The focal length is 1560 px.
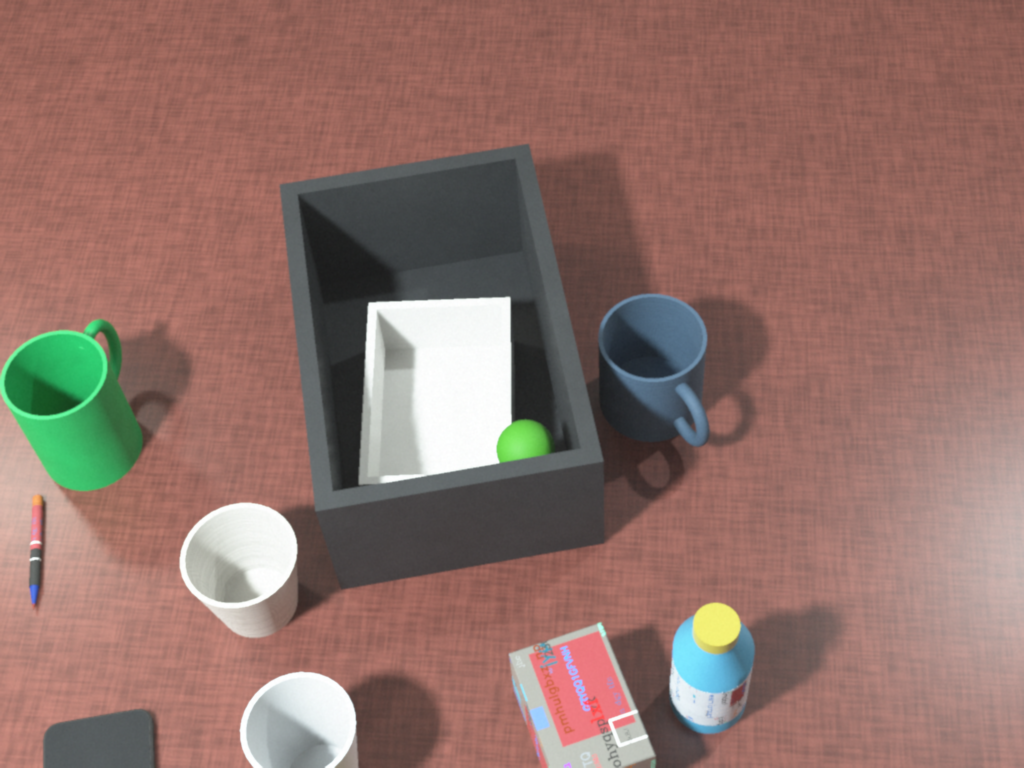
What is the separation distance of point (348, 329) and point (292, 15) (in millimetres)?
388

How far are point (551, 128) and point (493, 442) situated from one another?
1.111 feet

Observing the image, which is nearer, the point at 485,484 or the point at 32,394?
the point at 485,484

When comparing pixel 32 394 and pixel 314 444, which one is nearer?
pixel 314 444

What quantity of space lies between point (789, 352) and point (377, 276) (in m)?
0.35

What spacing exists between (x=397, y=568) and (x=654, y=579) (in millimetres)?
190

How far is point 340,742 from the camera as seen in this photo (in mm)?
1080

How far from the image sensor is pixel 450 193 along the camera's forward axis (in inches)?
49.31

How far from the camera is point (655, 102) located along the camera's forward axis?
4.658 feet

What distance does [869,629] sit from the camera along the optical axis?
1121 millimetres

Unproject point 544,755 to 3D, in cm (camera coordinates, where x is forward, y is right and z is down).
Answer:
(102.9, 2.1, 24.5)

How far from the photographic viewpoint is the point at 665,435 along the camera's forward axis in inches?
47.78

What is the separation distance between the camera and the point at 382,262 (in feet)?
4.30

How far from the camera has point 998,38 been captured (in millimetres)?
1440

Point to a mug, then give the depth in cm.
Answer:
[60, 385], 122.9 cm

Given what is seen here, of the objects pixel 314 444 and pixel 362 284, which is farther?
pixel 362 284

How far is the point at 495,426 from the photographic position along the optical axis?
122.8cm

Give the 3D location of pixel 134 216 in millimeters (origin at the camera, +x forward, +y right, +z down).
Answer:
(1378, -334, -148)

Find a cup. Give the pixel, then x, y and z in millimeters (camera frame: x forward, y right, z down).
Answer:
(244, 568), at (1167, -200, 138)
